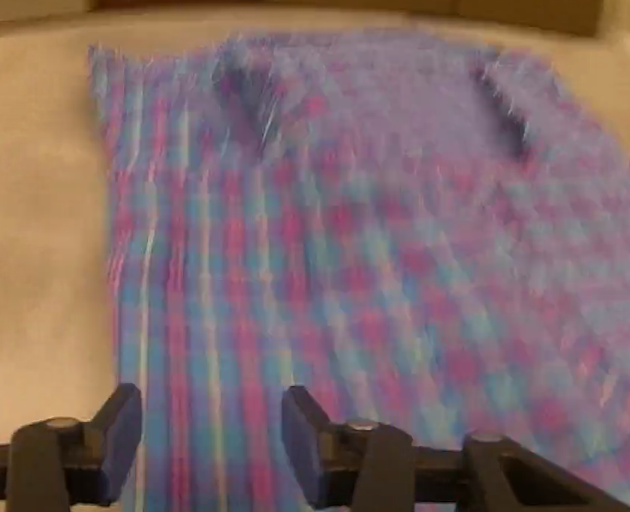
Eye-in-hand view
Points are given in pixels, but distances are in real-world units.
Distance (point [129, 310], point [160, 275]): 2.3 centimetres
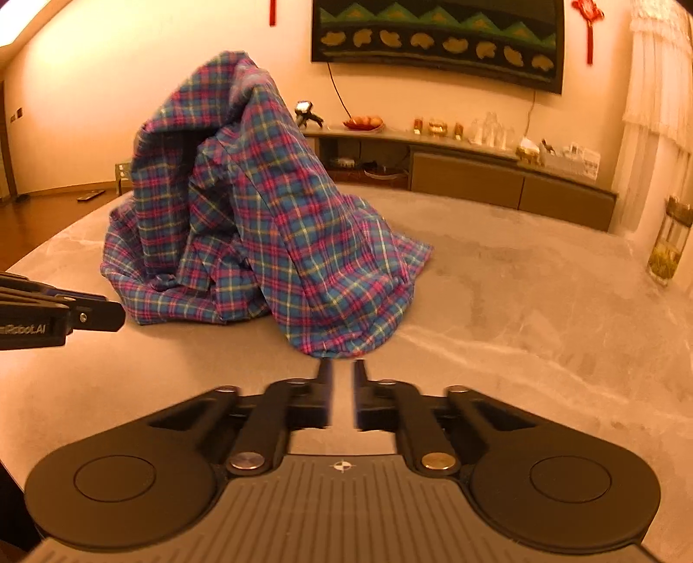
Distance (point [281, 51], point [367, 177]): 101.3 centimetres
